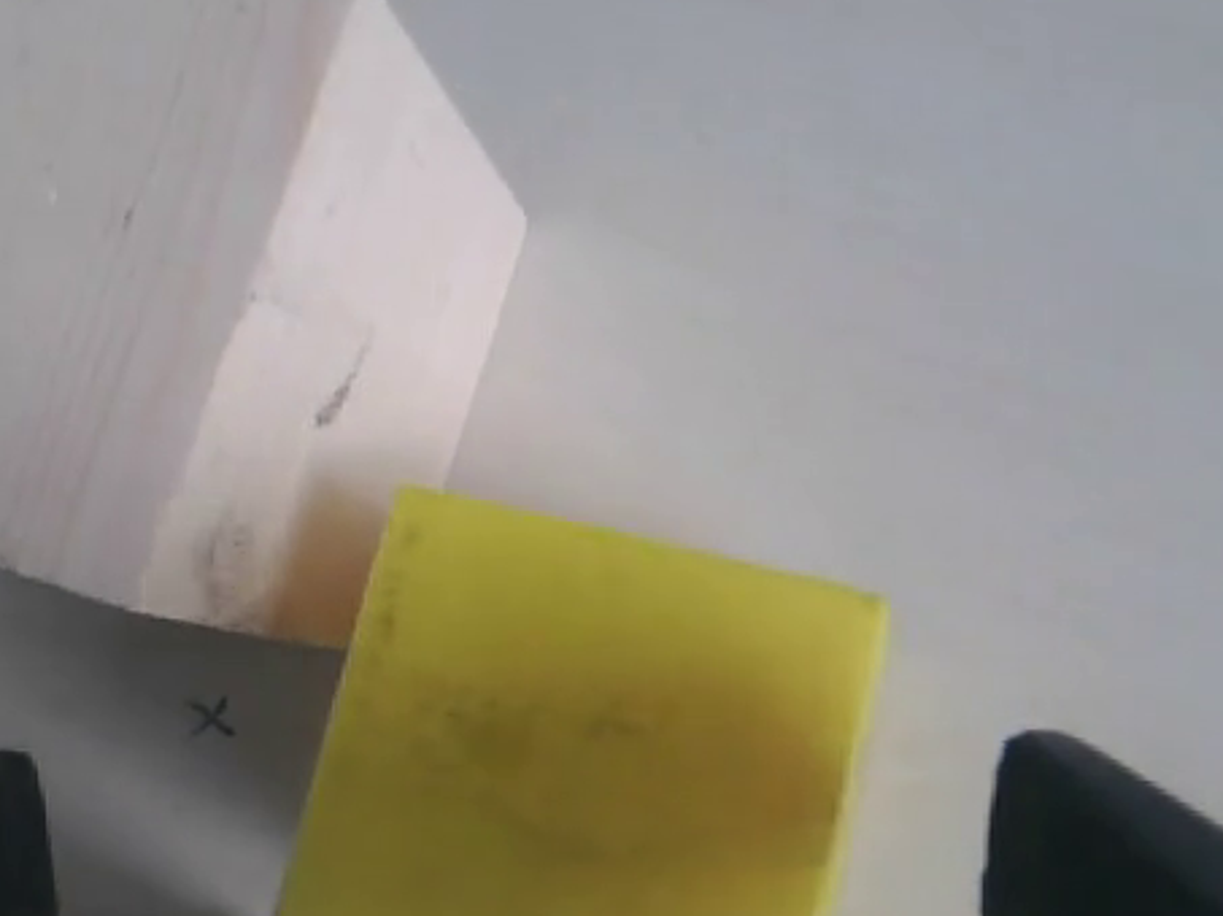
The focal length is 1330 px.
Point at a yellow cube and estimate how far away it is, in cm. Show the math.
Pixel: (565, 866)
Endpoints: (327, 740), (832, 880)
Size in the image = √((832 − 327)² + (880 − 740)²) = 524 px
True size ≈ 5.8 cm
Distance from the camera = focal length × true size / size in the image = 1330 × 5.8 / 524 = 14.7 cm
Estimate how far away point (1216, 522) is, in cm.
18.8
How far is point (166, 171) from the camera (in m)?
0.159
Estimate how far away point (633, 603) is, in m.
0.150
